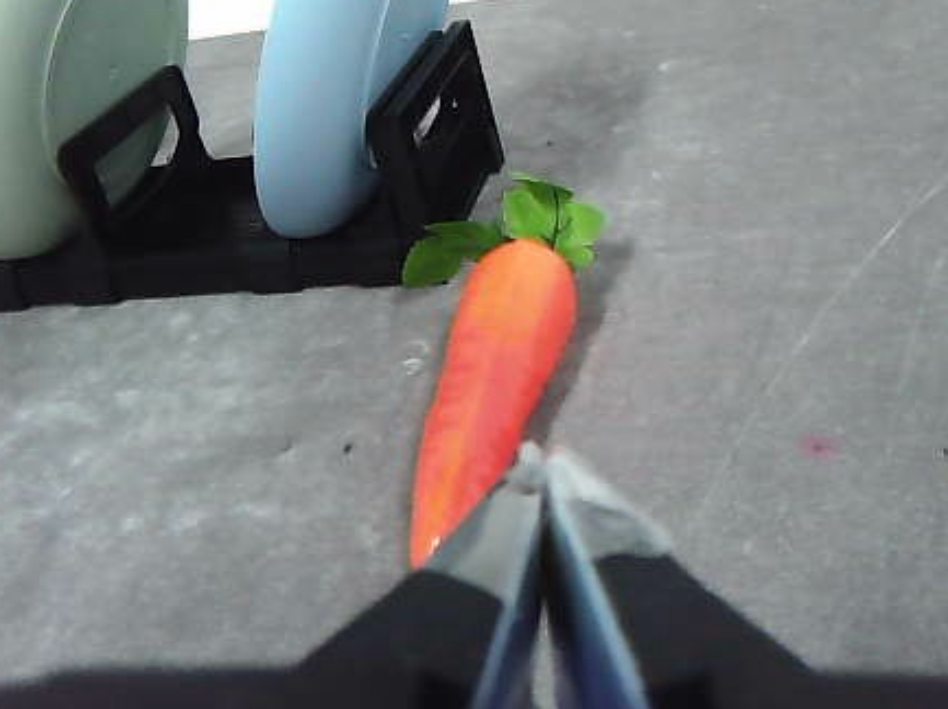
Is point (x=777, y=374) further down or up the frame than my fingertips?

up

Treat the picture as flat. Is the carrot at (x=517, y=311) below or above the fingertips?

above

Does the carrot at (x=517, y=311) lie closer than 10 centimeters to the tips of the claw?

no

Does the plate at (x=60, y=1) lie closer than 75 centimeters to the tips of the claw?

yes

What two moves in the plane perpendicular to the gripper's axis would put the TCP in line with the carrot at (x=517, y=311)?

1.0 centimeters left, 5.7 centimeters down

